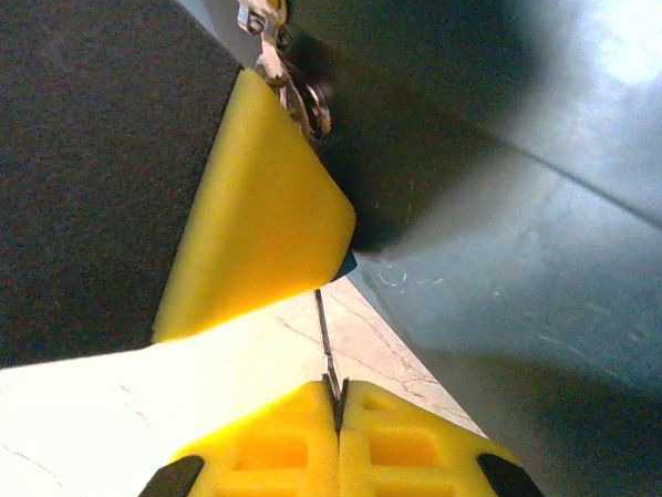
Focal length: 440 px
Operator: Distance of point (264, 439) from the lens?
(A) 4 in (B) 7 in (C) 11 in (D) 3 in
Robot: D
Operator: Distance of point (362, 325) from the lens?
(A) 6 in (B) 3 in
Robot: A
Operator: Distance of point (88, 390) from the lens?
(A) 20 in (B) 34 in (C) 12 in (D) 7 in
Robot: D
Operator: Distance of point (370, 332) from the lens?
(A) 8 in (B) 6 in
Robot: B
